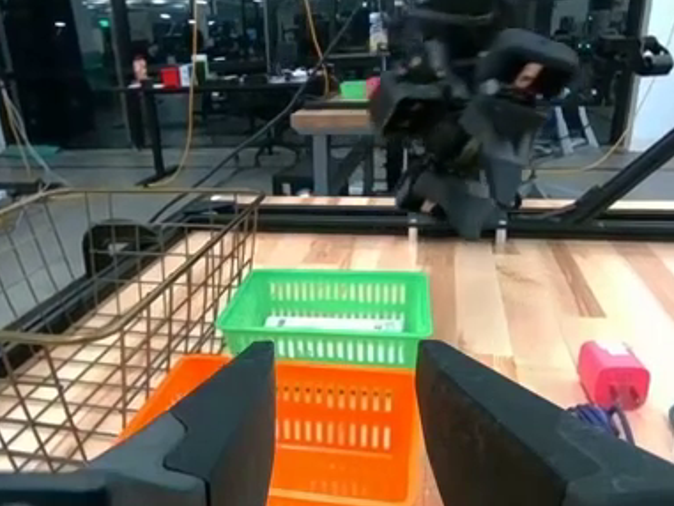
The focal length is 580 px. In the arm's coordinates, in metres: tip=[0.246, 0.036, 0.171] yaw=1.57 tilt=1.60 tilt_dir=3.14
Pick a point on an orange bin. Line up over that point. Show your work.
Orange bin: pixel (314, 459)
Where the gripper would land: below the image
Offset right in the image ~ -0.008 m
Offset up in the image ~ 0.200 m
Image right, in the arm's axes = (cos(yaw), sin(yaw)) = (cos(1.57), sin(1.57)) = (0.001, 1.000)
Image up, in the arm's axes = (-sin(yaw), cos(yaw)) = (-1.000, 0.001)
Move = offset right * image right + offset up * image up = -0.008 * (0.001, 1.000) + 0.200 * (-1.000, 0.001) = (-0.200, -0.008) m
Goal = tip + move = (0.246, 0.036) + (-0.200, -0.008) = (0.046, 0.028) m
Length of the move = sqrt((-0.200)**2 + (-0.008)**2) = 0.200 m
Lined up to begin with (within 0.02 m)? 0.200 >= 0.02, so no
